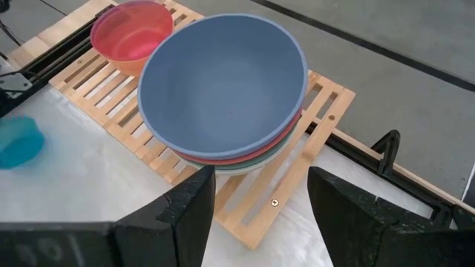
Looking down the gripper's axis, how far ahead of the tips is the blue bowl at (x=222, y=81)? Reply in plain English. 0.178 m.
Would the gripper have to move left or right to meet the blue bowl? Reply in plain English. My answer: left.
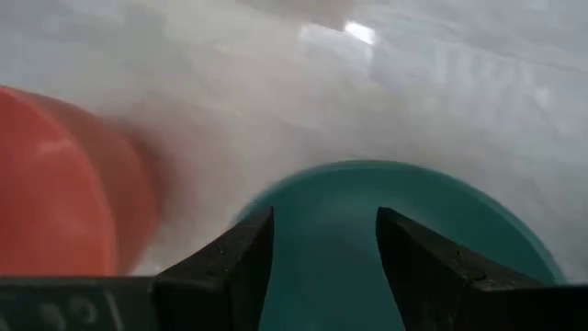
Looking down the gripper's axis, how far ahead of the tips is the red bowl at (x=55, y=184)? Reply in plain English. 0.108 m.
Would the gripper have to move left or right to meet the red bowl at (x=55, y=184)? Reply in plain English. My answer: left.
